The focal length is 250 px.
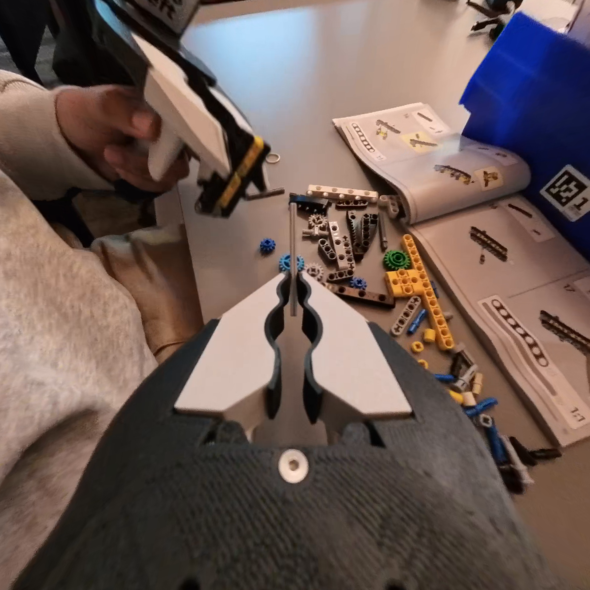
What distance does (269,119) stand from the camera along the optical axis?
12.30 inches

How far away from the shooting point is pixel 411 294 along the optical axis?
198 millimetres

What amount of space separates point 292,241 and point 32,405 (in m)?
0.15

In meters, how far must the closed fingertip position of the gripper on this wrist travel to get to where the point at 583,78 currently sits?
0.26

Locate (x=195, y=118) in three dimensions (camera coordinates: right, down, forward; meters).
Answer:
(-0.052, -0.093, 0.130)

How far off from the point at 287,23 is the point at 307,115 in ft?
0.90

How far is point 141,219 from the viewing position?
1147mm

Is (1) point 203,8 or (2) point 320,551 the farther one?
(1) point 203,8

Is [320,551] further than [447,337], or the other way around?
[447,337]

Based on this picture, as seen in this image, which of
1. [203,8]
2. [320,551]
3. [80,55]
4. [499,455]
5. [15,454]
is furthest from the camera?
[80,55]

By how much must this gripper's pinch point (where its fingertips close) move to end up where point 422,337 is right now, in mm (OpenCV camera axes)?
(97, 47, 36)

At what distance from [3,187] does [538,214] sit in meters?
0.44

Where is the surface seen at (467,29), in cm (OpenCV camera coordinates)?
(29.2, -45.0, 42.0)

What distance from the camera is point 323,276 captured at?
8.35 inches

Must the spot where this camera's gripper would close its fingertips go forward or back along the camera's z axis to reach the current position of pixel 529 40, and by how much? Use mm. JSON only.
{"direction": "forward", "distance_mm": 48}

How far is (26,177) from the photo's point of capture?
0.21m

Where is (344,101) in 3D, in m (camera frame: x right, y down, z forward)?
(0.066, -0.258, 0.329)

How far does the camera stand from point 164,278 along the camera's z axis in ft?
0.83

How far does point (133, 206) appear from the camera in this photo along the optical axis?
1.20 metres

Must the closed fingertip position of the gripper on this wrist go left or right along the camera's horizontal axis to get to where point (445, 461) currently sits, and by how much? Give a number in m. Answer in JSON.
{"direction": "right", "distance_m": 0.033}

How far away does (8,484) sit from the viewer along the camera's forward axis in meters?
0.10

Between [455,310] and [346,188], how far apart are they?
0.491 ft

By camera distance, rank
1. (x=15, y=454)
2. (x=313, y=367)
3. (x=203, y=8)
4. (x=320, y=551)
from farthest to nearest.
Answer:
(x=203, y=8) → (x=15, y=454) → (x=313, y=367) → (x=320, y=551)

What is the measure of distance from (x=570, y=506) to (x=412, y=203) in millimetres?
224

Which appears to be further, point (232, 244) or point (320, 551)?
point (232, 244)

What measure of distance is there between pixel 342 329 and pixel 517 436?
16.4cm

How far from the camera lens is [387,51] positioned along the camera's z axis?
388mm
